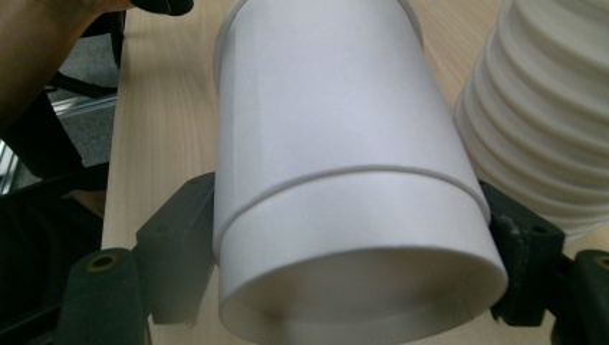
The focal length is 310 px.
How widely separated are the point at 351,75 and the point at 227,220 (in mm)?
36

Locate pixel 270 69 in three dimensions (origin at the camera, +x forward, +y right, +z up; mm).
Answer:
(64, -7, 21)

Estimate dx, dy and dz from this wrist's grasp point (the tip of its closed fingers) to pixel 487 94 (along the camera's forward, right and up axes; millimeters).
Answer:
(15, 67, 39)

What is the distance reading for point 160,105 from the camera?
24.9cm

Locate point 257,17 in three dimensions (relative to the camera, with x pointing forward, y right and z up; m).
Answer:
(0.075, -0.011, 0.037)

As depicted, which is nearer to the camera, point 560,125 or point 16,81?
point 560,125

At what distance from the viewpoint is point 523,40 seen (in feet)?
0.34

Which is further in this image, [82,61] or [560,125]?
[82,61]

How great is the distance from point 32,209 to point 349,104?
323mm

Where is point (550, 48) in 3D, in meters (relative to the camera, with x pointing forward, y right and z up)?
(0.093, 0.074, 0.037)

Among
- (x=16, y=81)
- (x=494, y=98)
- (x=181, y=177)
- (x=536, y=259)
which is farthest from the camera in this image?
(x=16, y=81)

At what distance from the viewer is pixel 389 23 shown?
7.5cm

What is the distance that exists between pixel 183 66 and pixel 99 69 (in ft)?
4.58

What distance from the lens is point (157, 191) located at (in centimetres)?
20.2

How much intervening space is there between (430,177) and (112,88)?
138.7cm

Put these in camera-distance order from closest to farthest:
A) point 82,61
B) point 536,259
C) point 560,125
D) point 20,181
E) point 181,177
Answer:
point 536,259 → point 560,125 → point 181,177 → point 20,181 → point 82,61

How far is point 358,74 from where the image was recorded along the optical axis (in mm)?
61

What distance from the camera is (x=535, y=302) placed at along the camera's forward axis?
66 millimetres

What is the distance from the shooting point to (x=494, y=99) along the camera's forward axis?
12.4cm

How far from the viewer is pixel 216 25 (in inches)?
12.07

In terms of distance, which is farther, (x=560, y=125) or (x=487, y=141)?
(x=487, y=141)

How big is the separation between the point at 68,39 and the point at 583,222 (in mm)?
371

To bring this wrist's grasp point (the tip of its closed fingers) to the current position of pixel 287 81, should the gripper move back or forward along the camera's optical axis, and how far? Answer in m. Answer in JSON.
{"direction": "back", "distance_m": 0.051}

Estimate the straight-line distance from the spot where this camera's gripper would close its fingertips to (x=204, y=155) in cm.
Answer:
13.2

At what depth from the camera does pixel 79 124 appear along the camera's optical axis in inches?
40.58

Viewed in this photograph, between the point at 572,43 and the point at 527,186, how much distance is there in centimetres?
5.9

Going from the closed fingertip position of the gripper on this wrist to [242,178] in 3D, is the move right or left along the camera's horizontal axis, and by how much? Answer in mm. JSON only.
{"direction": "left", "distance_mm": 20}
